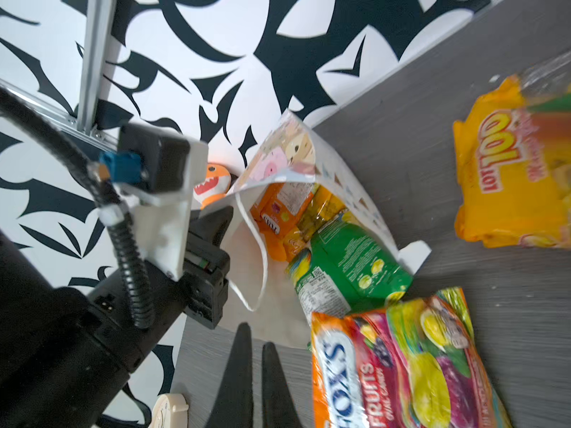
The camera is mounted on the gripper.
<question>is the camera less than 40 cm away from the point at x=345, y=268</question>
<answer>Yep</answer>
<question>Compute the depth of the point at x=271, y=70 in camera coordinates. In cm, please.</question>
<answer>46.6 cm</answer>
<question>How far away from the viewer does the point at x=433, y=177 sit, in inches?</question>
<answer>12.0 in</answer>
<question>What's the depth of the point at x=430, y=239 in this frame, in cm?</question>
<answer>28.2 cm</answer>
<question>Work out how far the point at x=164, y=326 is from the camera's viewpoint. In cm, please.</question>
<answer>16.5 cm</answer>
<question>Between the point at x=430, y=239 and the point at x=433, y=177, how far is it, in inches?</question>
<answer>2.9 in</answer>
